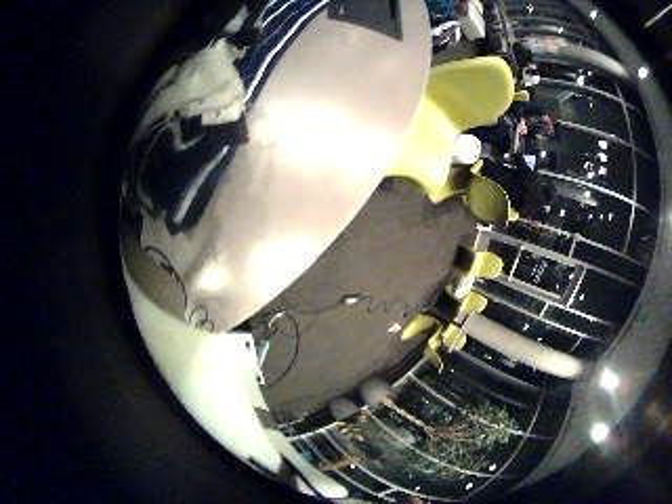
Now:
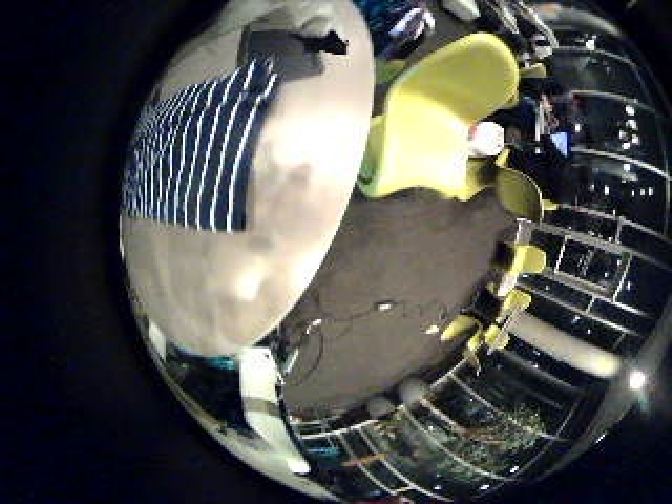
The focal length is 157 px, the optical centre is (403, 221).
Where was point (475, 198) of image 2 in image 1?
[445, 202]
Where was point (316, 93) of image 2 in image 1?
[392, 57]
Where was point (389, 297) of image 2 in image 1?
[357, 291]
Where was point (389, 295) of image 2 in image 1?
[357, 288]
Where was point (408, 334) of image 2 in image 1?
[372, 331]
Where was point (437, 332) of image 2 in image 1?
[399, 331]
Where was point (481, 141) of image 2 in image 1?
[460, 150]
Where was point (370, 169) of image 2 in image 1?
hidden
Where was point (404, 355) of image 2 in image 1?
[366, 354]
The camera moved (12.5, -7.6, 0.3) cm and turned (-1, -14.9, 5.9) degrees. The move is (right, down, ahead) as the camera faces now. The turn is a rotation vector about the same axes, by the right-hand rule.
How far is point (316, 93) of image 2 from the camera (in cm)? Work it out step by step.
Match in image 1: (392, 57)
Lens distortion: too large to triangulate
Estimated depth ≈ 16.5 cm
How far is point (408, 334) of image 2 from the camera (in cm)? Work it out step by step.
Match in image 1: (372, 331)
Lens distortion: too large to triangulate
Estimated depth ≈ 159.9 cm
